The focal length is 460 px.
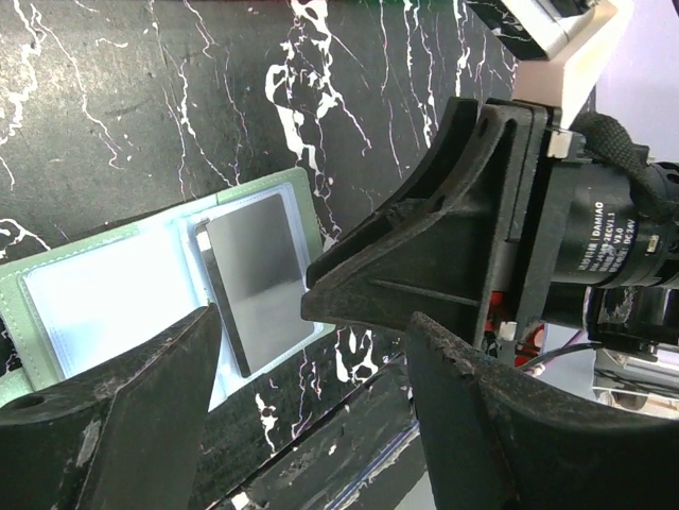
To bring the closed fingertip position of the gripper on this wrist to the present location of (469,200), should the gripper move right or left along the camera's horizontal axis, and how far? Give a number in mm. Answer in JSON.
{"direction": "right", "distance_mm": 61}

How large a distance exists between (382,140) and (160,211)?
16.5cm

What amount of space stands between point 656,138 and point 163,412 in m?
0.719

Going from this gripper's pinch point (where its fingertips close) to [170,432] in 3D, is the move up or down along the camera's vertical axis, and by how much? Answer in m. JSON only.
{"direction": "down", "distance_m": 0.020}

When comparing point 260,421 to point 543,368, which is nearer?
point 260,421

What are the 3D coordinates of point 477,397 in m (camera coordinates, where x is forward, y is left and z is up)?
(0.082, -0.024, -0.025)

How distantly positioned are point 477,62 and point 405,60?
10.3 cm

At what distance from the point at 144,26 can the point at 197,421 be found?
6.57 inches

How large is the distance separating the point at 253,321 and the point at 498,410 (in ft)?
0.593

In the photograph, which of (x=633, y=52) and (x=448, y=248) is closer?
(x=448, y=248)

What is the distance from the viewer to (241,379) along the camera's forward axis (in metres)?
0.241

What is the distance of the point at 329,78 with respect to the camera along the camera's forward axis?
10.77 inches

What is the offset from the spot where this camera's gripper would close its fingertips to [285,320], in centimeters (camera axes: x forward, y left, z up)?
(10.7, 2.0, -1.7)

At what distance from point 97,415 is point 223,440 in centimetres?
19.8

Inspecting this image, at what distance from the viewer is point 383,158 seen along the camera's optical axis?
31.8 cm

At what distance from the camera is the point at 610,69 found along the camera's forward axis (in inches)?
24.55

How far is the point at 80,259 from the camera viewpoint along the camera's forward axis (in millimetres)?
180

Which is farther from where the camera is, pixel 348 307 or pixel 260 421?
pixel 260 421

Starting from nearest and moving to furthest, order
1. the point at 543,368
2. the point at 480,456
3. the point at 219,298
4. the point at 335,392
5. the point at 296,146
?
the point at 480,456 → the point at 219,298 → the point at 296,146 → the point at 335,392 → the point at 543,368

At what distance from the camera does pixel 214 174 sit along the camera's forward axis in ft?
0.738

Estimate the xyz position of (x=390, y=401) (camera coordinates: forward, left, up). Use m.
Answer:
(0.359, -0.040, -0.114)

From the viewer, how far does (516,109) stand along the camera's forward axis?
0.165m

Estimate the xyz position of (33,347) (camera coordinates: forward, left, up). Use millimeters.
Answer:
(170, 119, -36)

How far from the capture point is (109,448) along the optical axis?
0.227 ft

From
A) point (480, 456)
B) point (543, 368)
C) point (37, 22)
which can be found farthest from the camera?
point (543, 368)

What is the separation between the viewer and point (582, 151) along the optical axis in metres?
0.169

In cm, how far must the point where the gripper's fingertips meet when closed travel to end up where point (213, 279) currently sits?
8.9
